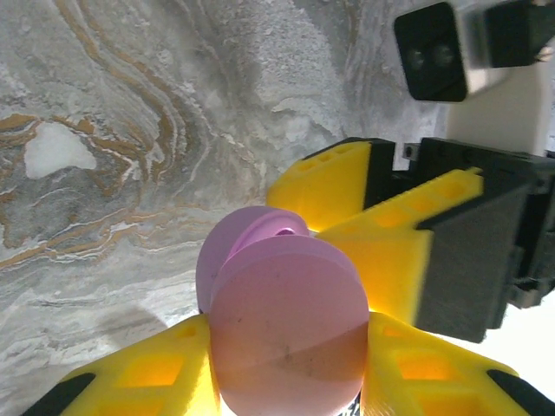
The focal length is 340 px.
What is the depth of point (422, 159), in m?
0.172
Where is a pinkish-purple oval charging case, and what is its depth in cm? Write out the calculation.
Location: (249, 224)
Edges: (196, 280), (286, 211)
Span in pixels = sqrt((286 - 196)**2 + (280 - 211)**2) = 113 px
Physical span ~ 3.7 cm
Distance = focal length * physical span / span in pixels = 340 * 3.7 / 113 = 11.1 cm
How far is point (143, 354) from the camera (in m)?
0.070
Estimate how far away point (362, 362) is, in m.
0.071
